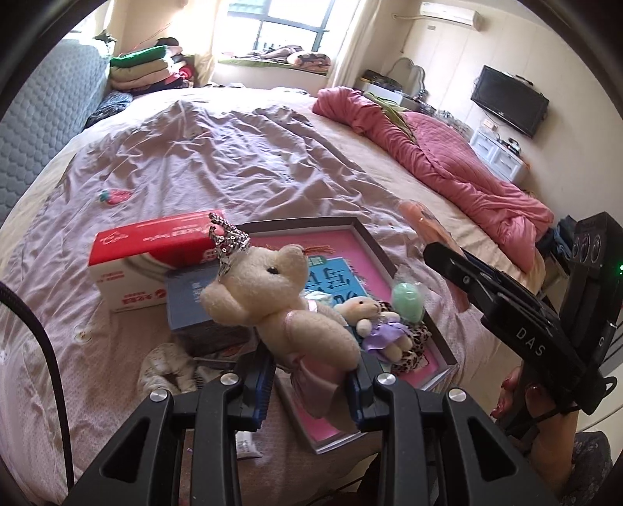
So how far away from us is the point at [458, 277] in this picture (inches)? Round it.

The depth is 5 in.

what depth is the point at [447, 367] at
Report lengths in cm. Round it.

Roughly 28 cm from the viewpoint.

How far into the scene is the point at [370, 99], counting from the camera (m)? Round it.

0.96 m, roughly.

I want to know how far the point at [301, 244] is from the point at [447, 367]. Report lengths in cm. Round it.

My estimate is 29 cm.

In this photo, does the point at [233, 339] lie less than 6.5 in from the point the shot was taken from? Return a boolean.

False

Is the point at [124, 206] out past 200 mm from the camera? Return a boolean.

True

